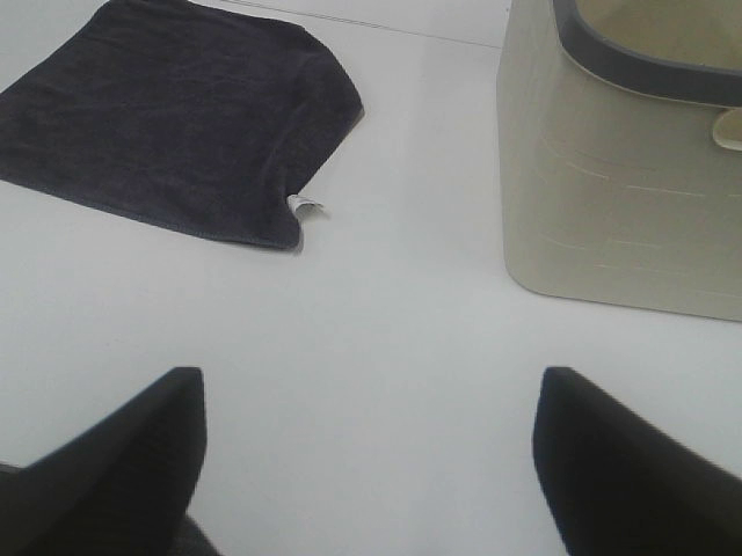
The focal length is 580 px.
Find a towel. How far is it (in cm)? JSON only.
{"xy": [174, 115], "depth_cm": 55.7}
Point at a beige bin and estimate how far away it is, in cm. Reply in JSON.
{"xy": [622, 185], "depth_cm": 35.1}
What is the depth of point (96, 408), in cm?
37.0
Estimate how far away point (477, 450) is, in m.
0.370
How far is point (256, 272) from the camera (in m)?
0.446
